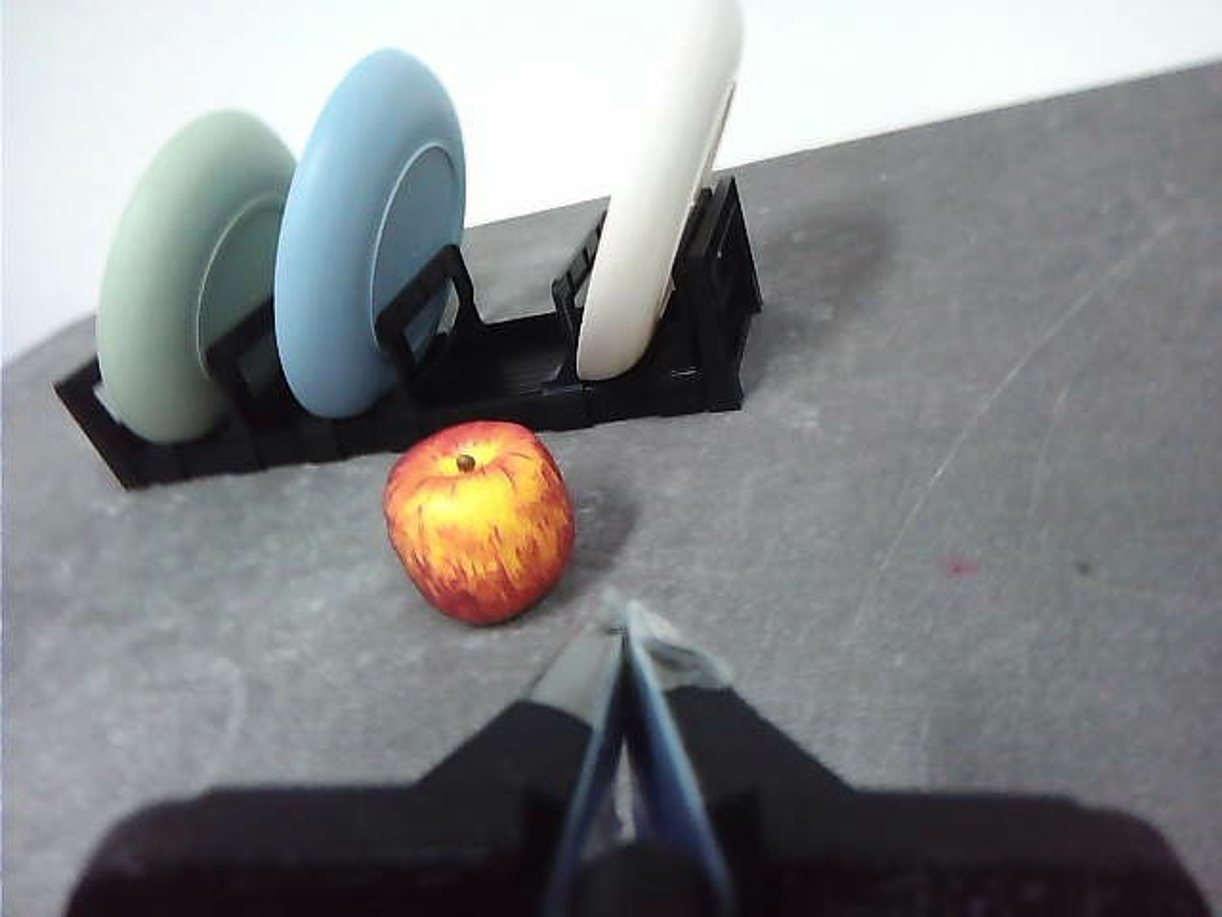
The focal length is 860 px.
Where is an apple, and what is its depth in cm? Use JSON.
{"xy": [476, 520], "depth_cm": 30.5}
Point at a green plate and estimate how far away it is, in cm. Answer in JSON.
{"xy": [180, 266], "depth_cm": 43.3}
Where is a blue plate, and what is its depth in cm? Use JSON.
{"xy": [363, 228], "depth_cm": 40.1}
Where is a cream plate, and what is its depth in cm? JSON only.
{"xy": [659, 193], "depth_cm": 34.3}
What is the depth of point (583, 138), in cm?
76.8
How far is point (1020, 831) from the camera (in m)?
0.055
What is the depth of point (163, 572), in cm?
45.1
